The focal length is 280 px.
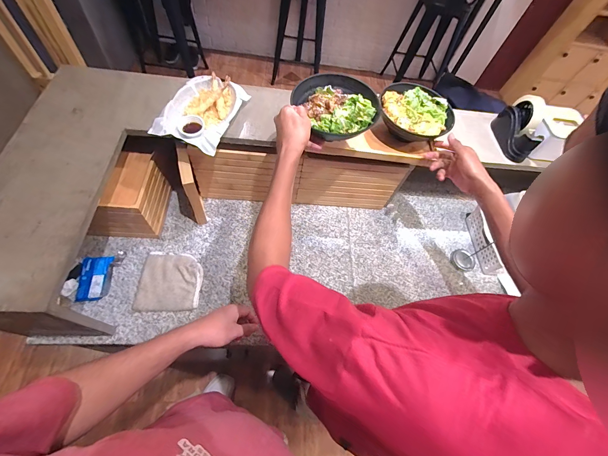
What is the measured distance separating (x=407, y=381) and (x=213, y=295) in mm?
578

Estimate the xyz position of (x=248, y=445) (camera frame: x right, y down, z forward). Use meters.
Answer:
(-0.064, 0.251, 0.326)

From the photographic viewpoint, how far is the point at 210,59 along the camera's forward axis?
2367 mm

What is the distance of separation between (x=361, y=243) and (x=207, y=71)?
229.0 centimetres

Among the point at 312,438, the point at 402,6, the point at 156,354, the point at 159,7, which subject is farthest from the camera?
the point at 402,6

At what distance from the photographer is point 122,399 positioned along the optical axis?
0.41 m

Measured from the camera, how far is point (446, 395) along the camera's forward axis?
22.4 cm

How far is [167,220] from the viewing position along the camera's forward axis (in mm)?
796

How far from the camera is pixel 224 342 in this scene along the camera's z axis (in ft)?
1.72

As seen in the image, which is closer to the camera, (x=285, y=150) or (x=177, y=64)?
(x=285, y=150)

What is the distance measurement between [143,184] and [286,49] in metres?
2.06

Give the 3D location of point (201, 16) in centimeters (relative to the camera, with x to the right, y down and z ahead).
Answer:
(-77.3, -159.2, 212.5)

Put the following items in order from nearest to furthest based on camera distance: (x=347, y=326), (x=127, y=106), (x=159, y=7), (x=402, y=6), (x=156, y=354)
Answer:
1. (x=347, y=326)
2. (x=156, y=354)
3. (x=127, y=106)
4. (x=159, y=7)
5. (x=402, y=6)

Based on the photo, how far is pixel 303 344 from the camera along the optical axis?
13.24 inches

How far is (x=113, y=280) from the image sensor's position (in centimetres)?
71.1

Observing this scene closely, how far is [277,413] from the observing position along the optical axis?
1351 mm

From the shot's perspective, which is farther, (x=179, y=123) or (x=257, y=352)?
(x=257, y=352)

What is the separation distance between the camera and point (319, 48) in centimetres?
227.6

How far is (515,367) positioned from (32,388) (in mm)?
473

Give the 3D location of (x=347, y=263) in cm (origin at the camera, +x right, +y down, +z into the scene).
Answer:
(12.5, 10.1, 80.5)

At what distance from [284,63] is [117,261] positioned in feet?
7.25

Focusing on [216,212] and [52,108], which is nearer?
[52,108]

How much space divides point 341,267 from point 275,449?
0.48 metres
